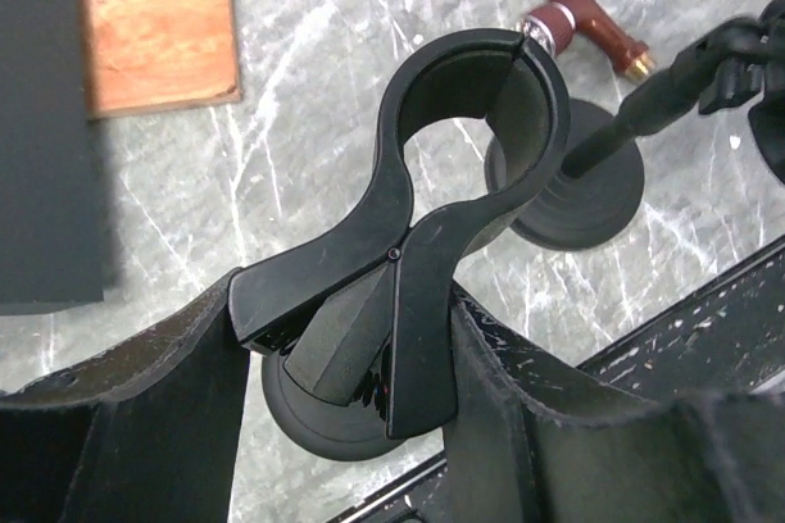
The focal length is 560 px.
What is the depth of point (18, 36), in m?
0.32
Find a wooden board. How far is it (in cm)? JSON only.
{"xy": [159, 30], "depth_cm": 39.1}
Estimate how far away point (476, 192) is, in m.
0.39
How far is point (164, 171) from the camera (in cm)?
38.2
